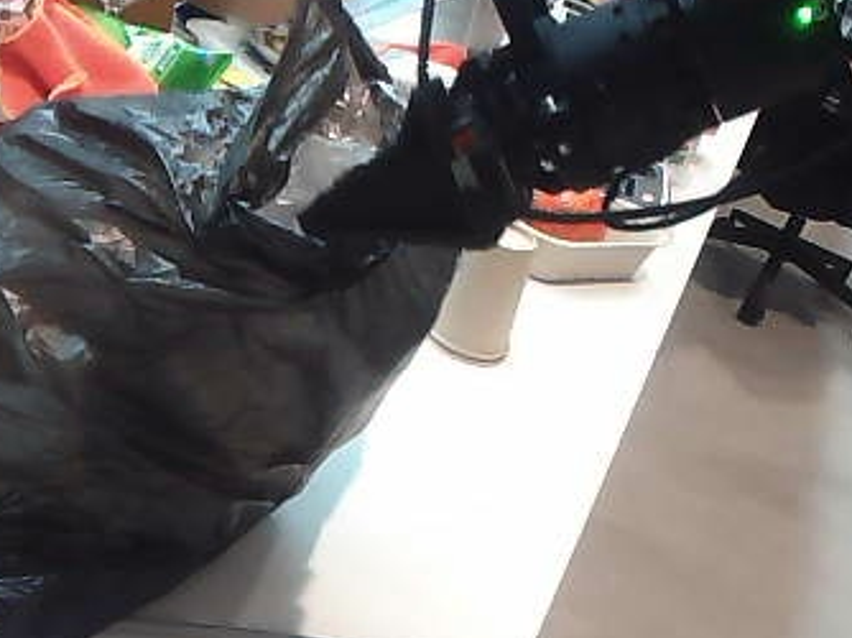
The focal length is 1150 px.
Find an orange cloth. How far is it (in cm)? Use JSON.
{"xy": [62, 57], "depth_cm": 88.7}
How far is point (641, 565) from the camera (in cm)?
205.0
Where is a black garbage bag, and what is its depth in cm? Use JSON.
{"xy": [95, 358], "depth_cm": 49.0}
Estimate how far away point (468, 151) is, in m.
0.392
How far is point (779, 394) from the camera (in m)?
2.781
